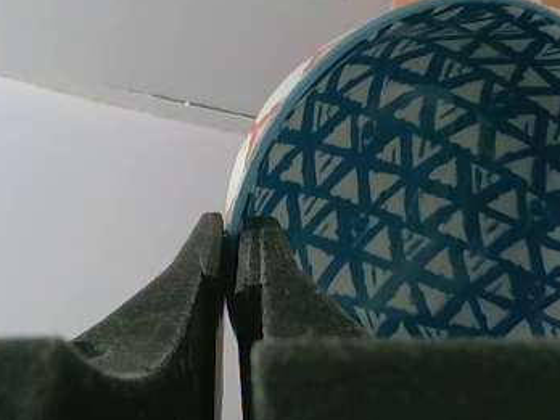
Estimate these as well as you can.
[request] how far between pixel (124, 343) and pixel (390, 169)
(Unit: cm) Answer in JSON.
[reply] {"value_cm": 12.3}
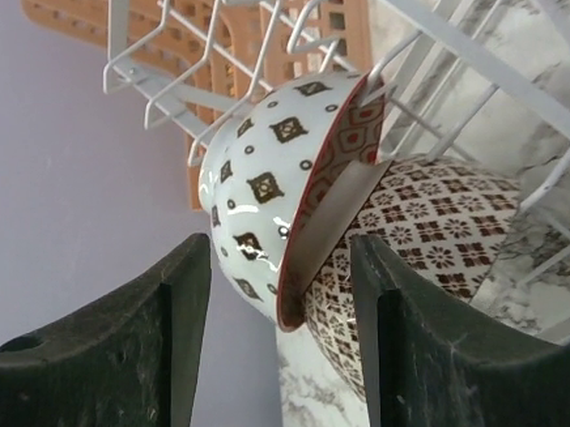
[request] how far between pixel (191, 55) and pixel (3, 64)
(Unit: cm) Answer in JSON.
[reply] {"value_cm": 22.0}
